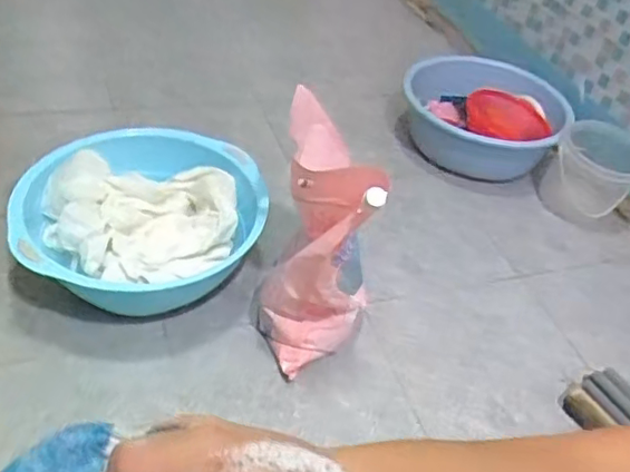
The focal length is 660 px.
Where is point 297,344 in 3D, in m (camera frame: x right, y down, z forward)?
(-0.025, 0.151, 0.918)

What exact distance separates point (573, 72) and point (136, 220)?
100.8cm

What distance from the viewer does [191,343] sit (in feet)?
3.09

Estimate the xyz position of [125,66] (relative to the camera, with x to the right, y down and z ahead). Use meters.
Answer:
(-0.466, -0.418, 1.630)

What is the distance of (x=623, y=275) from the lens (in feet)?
3.87

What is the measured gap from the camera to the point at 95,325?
3.091 ft

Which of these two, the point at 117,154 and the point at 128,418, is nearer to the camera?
the point at 128,418

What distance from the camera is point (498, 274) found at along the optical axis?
1.13 metres

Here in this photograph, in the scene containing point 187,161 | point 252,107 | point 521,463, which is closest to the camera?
point 521,463

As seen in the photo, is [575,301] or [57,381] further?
[575,301]

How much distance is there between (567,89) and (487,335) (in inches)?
27.89

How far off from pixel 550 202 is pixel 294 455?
114.8cm

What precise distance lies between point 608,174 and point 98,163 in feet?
2.97

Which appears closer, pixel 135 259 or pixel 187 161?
pixel 135 259

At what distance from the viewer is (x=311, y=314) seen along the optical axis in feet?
2.95

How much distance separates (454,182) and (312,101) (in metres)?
0.57

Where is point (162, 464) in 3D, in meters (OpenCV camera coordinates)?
(-0.052, 0.078, 0.225)

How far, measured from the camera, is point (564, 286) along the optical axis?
1142 millimetres

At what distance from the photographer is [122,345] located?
918 millimetres

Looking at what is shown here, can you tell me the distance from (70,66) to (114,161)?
69.8 centimetres

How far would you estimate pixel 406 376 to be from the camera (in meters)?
0.96

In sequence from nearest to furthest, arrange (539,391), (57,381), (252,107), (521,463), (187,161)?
(521,463), (57,381), (539,391), (187,161), (252,107)

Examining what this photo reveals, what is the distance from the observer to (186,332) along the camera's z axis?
3.146 ft
